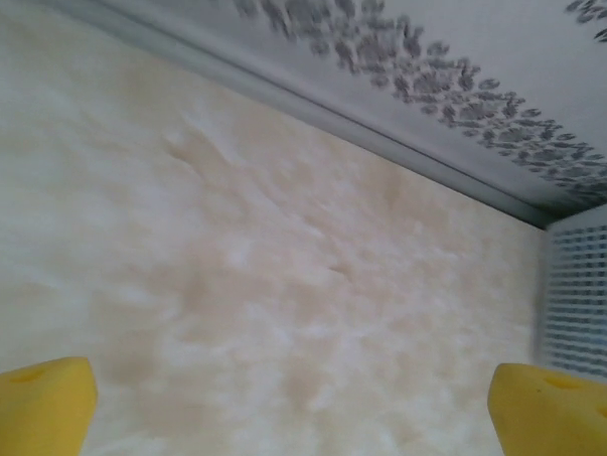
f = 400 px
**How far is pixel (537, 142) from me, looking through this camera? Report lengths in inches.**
15.1in

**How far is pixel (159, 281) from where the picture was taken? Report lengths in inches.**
10.1in

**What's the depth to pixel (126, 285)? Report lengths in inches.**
9.7in

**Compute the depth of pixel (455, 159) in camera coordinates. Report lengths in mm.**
430mm

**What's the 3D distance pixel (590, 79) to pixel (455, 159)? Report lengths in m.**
0.154m

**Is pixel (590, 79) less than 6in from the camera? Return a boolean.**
False

